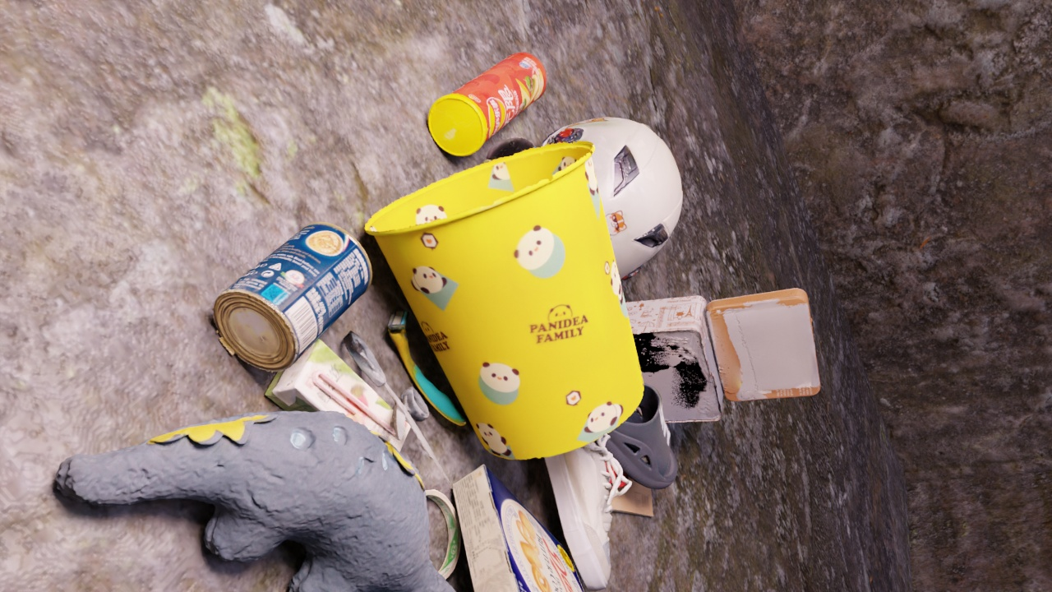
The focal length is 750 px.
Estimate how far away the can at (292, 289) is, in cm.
59.9
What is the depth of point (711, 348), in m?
1.006
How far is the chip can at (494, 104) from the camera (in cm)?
93.1
